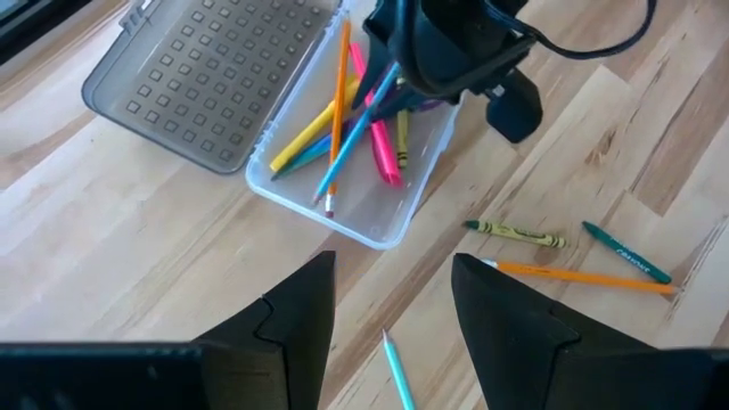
From the hand camera, give the orange pencil located at [583, 275]'s vertical offset from the gripper centerline.

You need 10.8cm down.

If the gripper were to line up with the orange pencil located at [583, 275], would it shift left or right?

Pretty sure it's right.

How much do I need to move up or down, in my own frame, to center the gripper on the light blue pencil located at [398, 370]?

Nudge it 16.3cm down.

how far sideways is the green crayon from the tool tip

Close to 11.8cm to the right.

How much further along its pointing direction must the tool tip go to reach the level of the green crayon?

Approx. 19.9cm.

Still short of the orange pencil located at [583, 275] after the jaws advance 8.4cm straight ahead?

yes

how much further does the gripper need to advance to be level with the light blue pencil located at [398, 370]

Roughly 13.1cm ahead of the tips.

